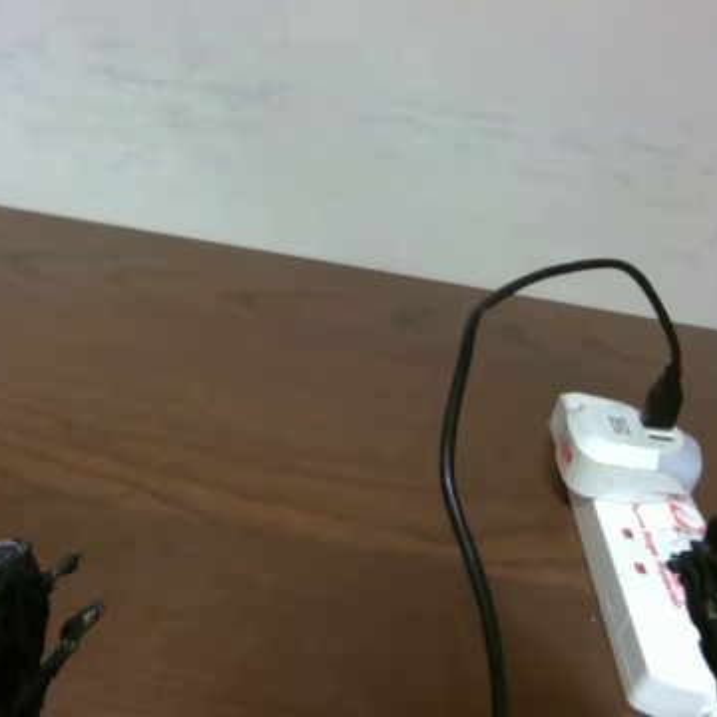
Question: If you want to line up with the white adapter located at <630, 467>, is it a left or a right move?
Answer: right

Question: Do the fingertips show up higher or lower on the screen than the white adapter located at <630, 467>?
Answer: lower

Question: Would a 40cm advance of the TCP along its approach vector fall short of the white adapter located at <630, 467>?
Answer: no

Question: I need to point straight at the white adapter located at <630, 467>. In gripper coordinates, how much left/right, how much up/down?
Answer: 14.2cm right; 11.9cm down

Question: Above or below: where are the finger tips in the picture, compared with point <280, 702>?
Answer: above

